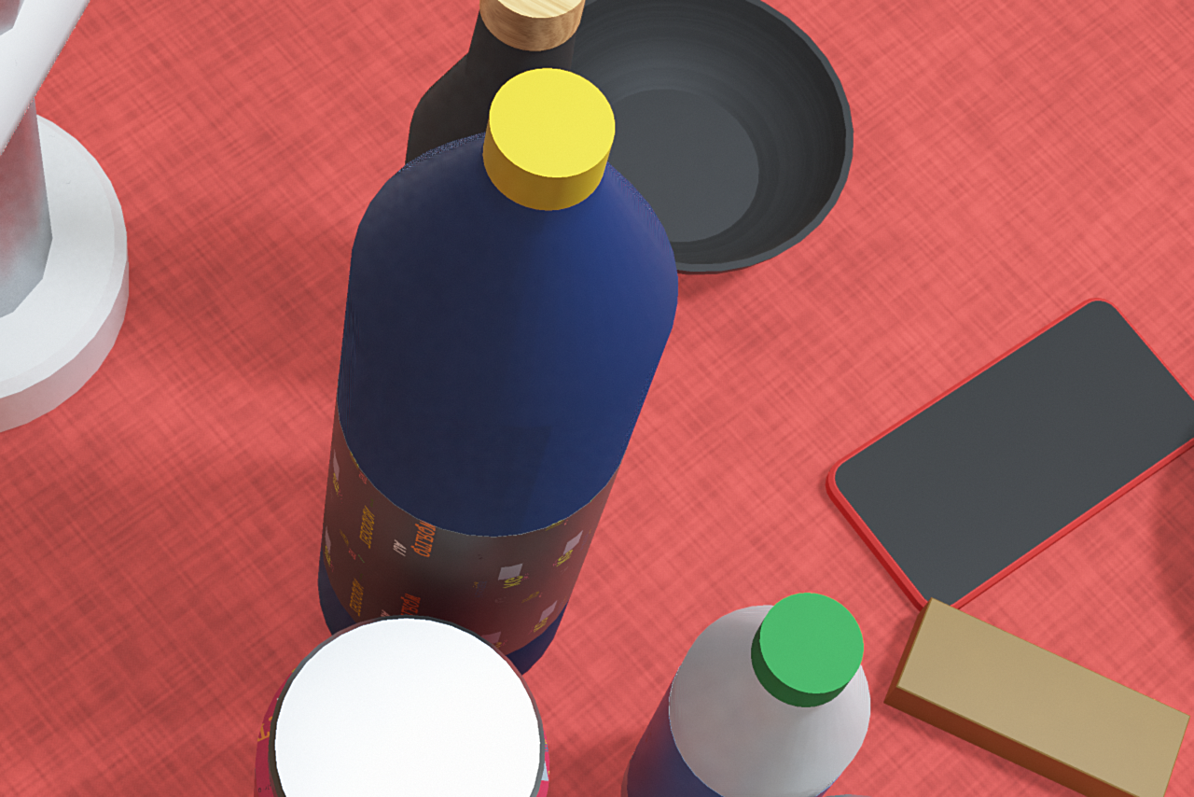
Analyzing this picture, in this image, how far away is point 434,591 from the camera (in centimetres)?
73.8

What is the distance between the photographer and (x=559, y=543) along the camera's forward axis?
28.28 inches

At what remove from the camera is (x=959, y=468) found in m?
0.89

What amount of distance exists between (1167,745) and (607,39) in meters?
0.34

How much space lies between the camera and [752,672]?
0.70 meters

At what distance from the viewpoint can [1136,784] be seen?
835 millimetres

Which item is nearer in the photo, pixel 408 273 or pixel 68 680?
pixel 408 273

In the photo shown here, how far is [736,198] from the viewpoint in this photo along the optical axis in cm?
93.0

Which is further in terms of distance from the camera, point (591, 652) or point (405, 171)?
point (591, 652)

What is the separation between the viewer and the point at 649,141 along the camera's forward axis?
93.5 centimetres

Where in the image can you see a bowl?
(719,122)

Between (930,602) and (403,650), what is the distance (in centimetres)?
22.5

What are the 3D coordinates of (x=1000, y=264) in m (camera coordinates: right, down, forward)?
(0.157, -0.052, 0.939)

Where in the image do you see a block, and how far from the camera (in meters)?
(1034,706), 0.842 meters

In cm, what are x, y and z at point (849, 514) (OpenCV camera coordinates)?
(9.2, 4.2, 87.7)

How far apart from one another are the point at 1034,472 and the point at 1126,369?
0.198ft

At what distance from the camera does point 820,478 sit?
0.89m

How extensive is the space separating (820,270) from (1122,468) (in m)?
0.14

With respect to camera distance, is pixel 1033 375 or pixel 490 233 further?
pixel 1033 375
